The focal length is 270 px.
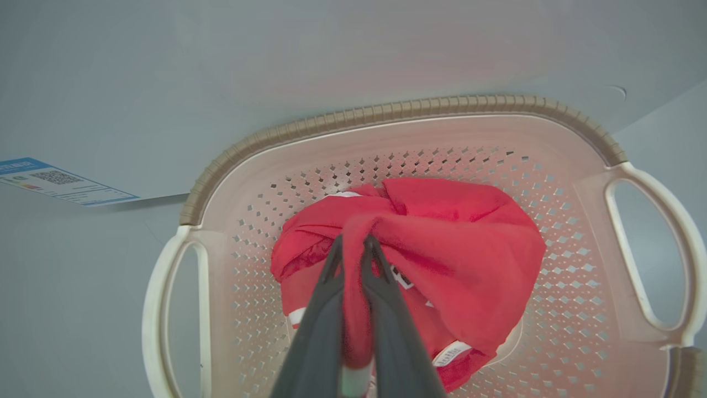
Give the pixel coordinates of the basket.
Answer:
[386, 111]

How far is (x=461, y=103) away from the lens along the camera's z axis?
174mm

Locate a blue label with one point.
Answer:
(49, 183)

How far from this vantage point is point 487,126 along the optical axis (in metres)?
0.18
